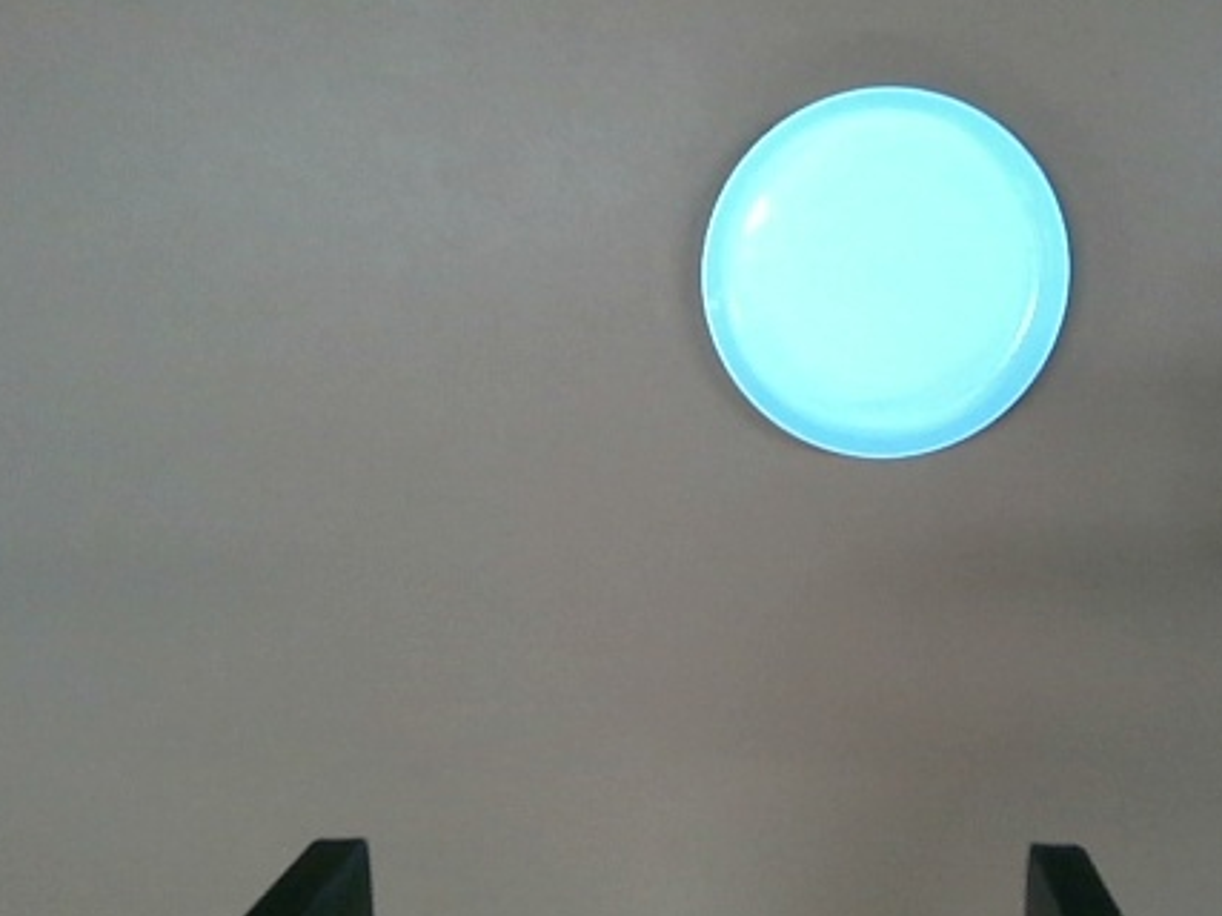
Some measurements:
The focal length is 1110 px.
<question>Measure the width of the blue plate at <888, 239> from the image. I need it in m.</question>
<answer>~0.187 m</answer>
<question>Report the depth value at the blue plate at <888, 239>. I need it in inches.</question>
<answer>~22.5 in</answer>
